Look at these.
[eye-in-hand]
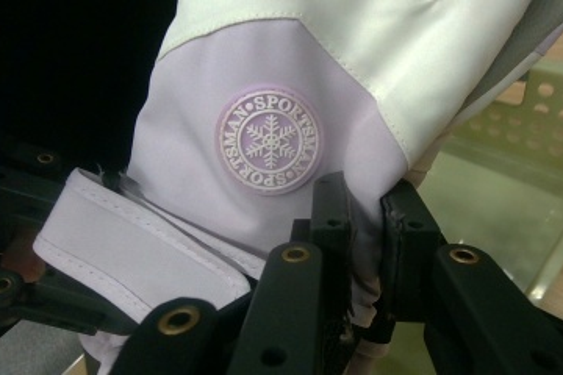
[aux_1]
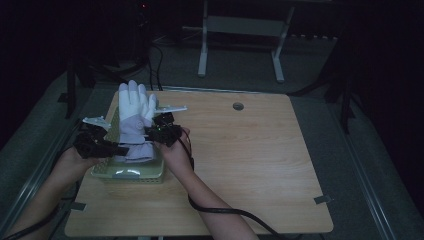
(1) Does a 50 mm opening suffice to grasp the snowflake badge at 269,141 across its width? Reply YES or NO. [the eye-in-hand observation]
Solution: YES
